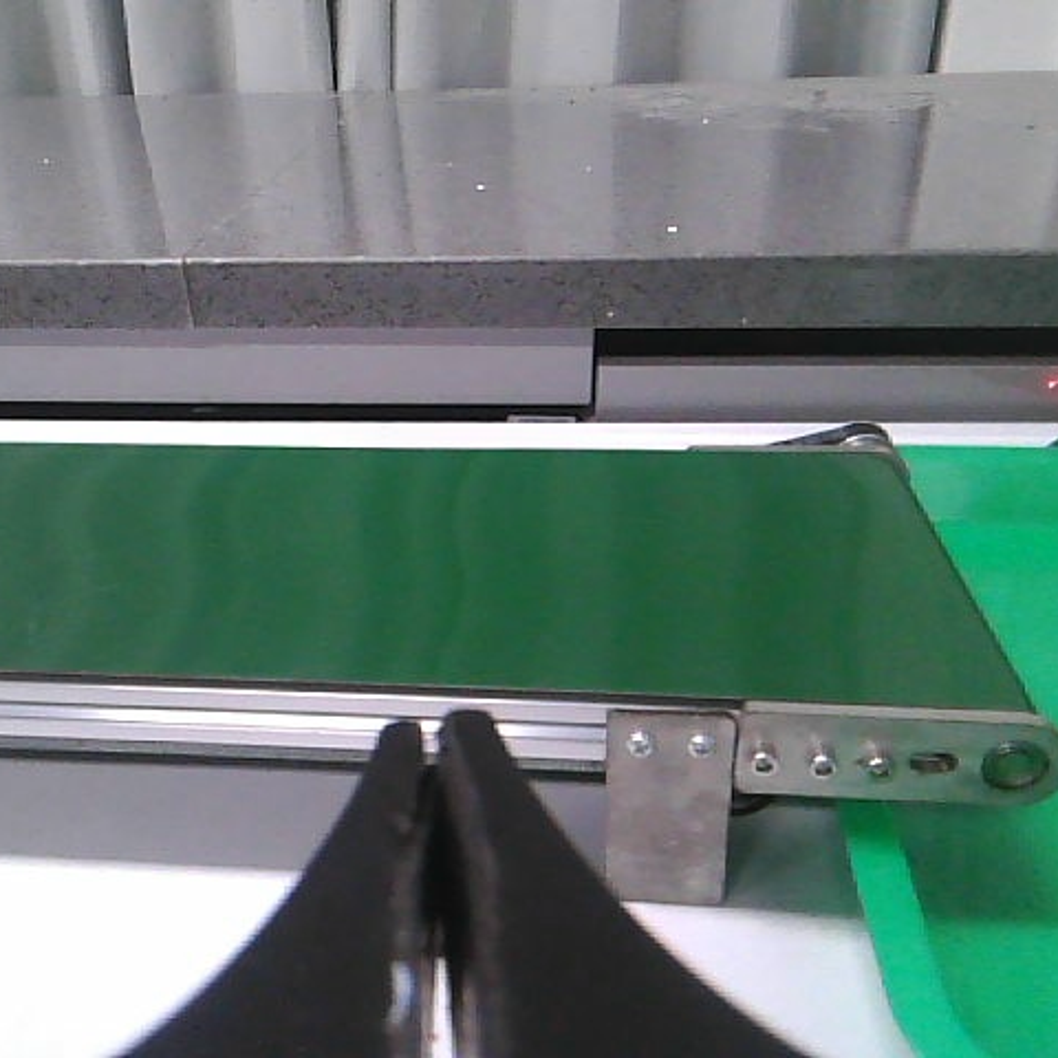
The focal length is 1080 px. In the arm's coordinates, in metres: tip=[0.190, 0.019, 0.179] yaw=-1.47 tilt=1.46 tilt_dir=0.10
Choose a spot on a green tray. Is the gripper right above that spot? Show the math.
Green tray: at (1032, 926)
Spot straight below the gripper: below the image
Offset right in the image ≈ 0.159 m
Offset up in the image ≈ 0.128 m
Image right, in the arm's axes = (cos(yaw), sin(yaw)) = (cos(-1.47), sin(-1.47)) = (0.101, -0.995)
Image up, in the arm's axes = (-sin(yaw), cos(yaw)) = (0.995, 0.101)
Move = offset right × image right + offset up × image up = 0.159 × (0.101, -0.995) + 0.128 × (0.995, 0.101) = (0.143, -0.145) m
Goal = tip + move = (0.190, 0.019) + (0.143, -0.145) = (0.333, -0.126) m
Length of the move = √(0.143² + (-0.145)²) = 0.204 m
Lined up (within 0.02 m)? 0.204 ≥ 0.02, so no
